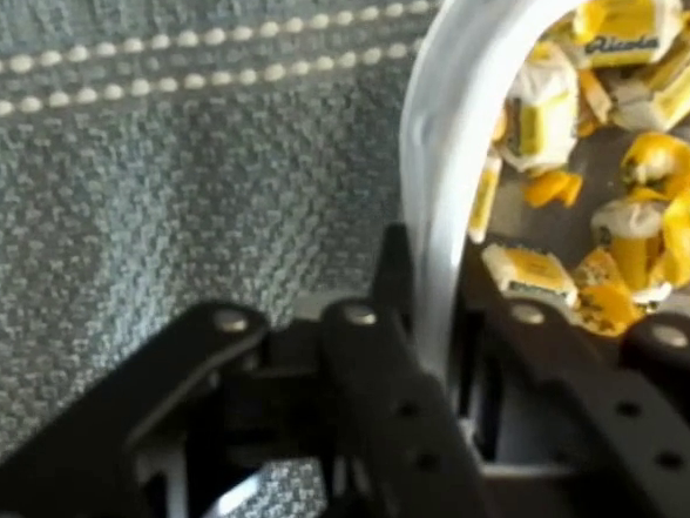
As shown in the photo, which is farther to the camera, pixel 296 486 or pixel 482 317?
pixel 296 486

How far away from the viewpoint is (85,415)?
0.336 ft

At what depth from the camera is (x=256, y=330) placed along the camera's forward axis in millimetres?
122

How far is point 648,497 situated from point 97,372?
0.413 feet

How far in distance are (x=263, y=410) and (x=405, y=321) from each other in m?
0.031

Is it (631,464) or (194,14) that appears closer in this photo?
(631,464)

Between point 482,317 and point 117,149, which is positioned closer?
point 482,317

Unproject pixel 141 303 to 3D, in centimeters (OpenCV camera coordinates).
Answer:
(-4.4, 1.0, 18.5)

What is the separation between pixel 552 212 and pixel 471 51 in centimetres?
5.4

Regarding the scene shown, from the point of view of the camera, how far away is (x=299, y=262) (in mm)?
193

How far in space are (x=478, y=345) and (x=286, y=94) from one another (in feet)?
0.228

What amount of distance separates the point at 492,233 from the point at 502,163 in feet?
0.052

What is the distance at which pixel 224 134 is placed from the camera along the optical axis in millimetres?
179

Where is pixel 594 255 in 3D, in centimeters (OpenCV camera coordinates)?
(5.3, -0.1, 19.2)

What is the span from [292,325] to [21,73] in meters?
0.078

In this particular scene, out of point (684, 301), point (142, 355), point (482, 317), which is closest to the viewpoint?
point (142, 355)

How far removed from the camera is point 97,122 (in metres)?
0.171

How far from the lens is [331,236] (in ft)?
0.639

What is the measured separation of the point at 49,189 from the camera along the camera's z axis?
0.563ft

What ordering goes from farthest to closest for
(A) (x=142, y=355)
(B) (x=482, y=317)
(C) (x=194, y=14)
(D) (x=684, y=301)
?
(D) (x=684, y=301) > (C) (x=194, y=14) > (B) (x=482, y=317) > (A) (x=142, y=355)

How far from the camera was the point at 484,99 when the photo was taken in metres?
0.144

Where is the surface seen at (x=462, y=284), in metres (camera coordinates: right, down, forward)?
(0.020, 0.004, 0.150)

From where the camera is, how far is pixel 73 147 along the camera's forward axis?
170mm
